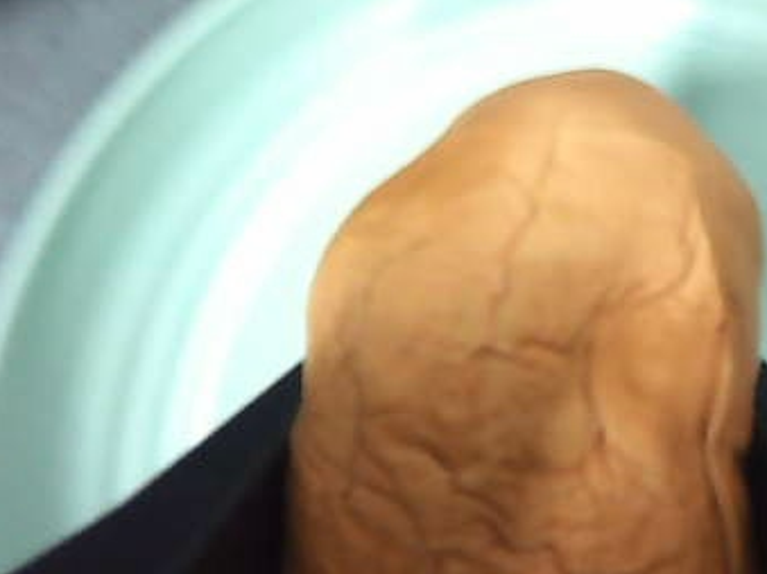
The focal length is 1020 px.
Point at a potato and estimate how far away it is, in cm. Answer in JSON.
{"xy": [521, 505], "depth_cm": 9.0}
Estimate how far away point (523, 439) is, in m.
0.091
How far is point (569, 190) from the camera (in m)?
0.100
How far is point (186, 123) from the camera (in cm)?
18.0
